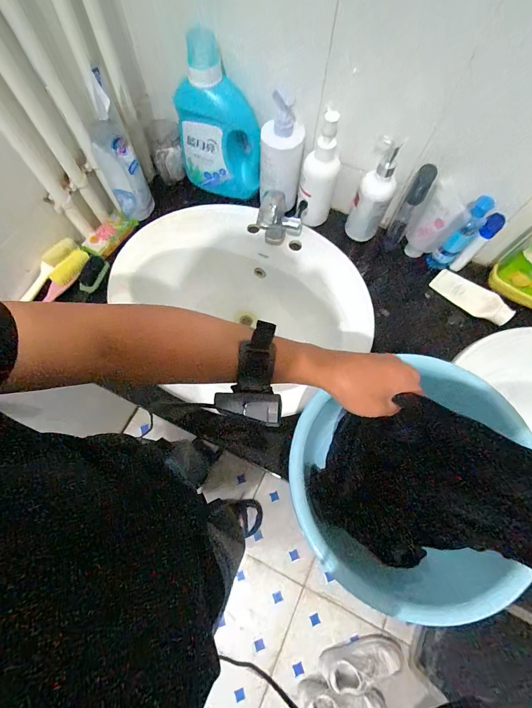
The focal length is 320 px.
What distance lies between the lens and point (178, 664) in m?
0.309

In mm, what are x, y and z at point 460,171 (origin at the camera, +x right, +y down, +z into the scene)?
(327, -307, 548)

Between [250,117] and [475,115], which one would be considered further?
[250,117]

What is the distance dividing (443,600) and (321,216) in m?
0.681

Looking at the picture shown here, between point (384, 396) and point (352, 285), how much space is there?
13.68 inches

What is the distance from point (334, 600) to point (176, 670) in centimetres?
104.8

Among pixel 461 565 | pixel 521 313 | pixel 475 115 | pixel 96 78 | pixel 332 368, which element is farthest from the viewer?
pixel 521 313

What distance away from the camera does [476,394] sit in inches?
18.13

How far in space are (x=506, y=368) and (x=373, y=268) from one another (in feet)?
1.076

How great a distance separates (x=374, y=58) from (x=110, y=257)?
570 mm

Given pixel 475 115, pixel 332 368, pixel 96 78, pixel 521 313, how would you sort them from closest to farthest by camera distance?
pixel 332 368, pixel 475 115, pixel 96 78, pixel 521 313

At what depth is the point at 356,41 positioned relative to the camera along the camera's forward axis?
0.461 metres

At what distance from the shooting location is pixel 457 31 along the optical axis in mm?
416

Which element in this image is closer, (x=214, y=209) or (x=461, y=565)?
(x=461, y=565)

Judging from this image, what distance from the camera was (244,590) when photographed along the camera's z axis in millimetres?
1154

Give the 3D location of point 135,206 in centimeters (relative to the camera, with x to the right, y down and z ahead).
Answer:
(-27.6, -31.0, 67.3)

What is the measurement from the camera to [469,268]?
688mm

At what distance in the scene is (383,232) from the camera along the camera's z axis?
691 mm

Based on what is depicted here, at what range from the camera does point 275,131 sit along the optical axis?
0.573 meters

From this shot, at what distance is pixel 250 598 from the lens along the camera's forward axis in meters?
1.149

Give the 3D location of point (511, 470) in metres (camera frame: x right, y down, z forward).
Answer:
(0.194, 0.092, 0.255)

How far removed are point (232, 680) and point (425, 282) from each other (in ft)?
4.540
